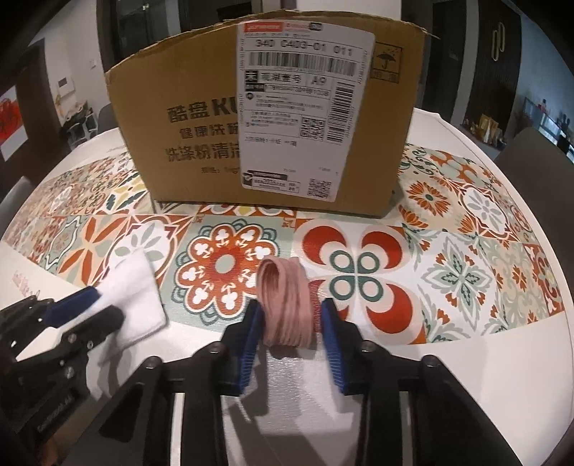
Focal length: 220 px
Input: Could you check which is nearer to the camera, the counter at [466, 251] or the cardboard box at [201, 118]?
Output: cardboard box
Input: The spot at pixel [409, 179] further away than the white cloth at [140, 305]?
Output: Yes.
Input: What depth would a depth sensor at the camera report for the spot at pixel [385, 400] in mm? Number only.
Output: 50
